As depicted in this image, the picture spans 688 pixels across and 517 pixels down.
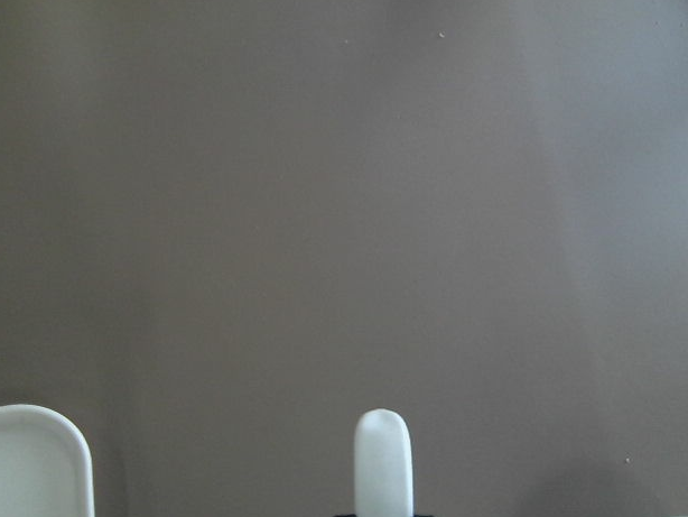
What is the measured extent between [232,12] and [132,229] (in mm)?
158

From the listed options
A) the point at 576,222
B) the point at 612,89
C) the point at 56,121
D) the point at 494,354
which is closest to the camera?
the point at 56,121

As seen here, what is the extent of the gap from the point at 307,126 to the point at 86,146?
0.428 ft

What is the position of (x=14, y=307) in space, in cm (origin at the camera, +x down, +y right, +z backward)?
(2.6, -17.2, -27.1)

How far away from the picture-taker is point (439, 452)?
30.8 cm

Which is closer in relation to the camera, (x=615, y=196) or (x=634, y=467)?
(x=634, y=467)

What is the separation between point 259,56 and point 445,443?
0.881ft

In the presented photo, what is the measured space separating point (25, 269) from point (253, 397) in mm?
139

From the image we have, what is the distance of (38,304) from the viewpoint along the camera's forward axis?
275mm

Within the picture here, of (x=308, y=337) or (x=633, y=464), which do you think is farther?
(x=633, y=464)

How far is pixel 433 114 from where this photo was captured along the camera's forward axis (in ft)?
1.184

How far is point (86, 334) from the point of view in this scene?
10.89 inches

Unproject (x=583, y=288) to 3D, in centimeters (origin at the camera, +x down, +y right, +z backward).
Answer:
(2.1, 16.5, -35.8)

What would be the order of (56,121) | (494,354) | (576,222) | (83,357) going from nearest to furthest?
(83,357) → (56,121) → (494,354) → (576,222)

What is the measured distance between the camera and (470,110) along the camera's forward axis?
0.369 metres

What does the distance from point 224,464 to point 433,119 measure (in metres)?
0.255

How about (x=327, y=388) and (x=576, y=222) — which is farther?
(x=576, y=222)

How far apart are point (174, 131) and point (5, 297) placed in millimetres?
129

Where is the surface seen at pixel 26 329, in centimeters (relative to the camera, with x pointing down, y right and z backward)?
(3.7, -16.5, -27.0)

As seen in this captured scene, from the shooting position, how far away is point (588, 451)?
0.331m

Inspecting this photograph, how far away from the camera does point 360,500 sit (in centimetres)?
14.9

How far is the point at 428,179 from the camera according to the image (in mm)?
348

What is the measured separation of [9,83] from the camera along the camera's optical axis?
0.297 metres
